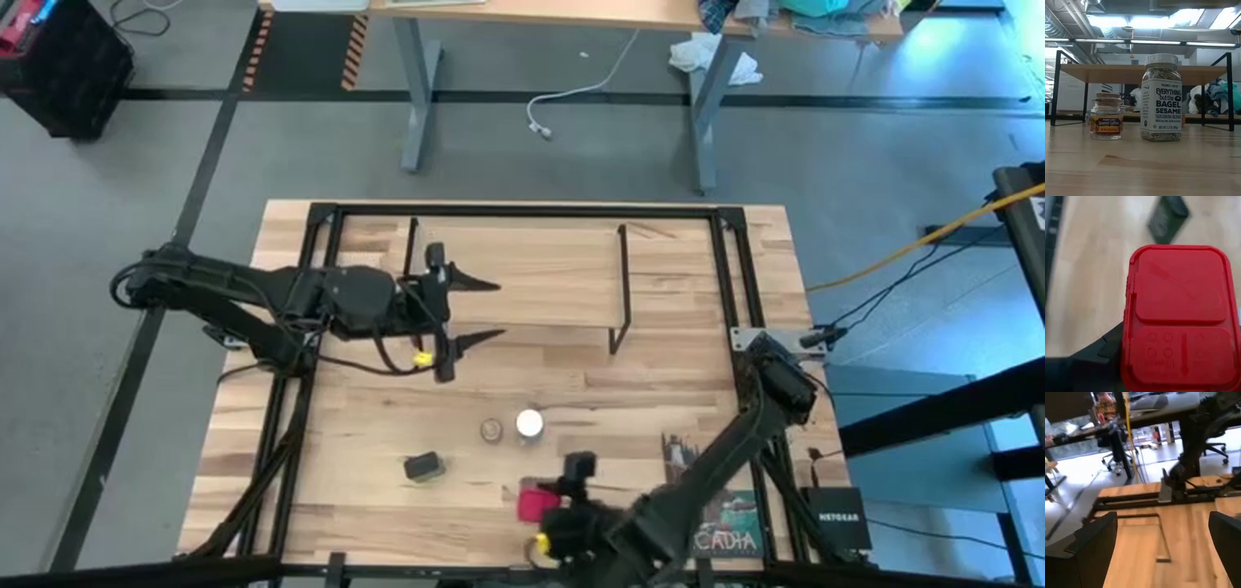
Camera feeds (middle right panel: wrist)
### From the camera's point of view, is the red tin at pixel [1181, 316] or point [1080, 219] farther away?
point [1080, 219]

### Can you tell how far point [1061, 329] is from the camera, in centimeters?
~23.3 centimeters

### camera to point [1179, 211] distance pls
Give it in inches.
~9.8 inches

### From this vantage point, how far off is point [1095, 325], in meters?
~0.247 meters

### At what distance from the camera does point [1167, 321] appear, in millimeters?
~71 millimeters

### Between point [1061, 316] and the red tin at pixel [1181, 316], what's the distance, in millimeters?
~207 millimeters

